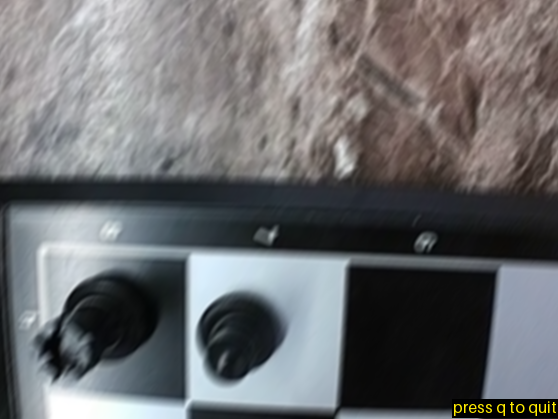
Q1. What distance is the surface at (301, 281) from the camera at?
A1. Approximately 11.3 cm.

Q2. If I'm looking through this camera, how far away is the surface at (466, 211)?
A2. Looks like 11.2 cm.

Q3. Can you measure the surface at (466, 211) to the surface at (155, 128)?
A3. 7.0 cm

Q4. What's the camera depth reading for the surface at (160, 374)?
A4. I'd say 11.5 cm.

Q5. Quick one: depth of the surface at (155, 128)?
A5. The camera is 12.9 cm from the surface at (155, 128).

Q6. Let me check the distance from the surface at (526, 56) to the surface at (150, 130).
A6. roughly 8.9 cm

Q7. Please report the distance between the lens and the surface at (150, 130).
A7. That's 12.9 cm.

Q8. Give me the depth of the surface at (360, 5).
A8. Looks like 12.5 cm.

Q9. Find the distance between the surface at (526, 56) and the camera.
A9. Somewhere near 12.5 cm.

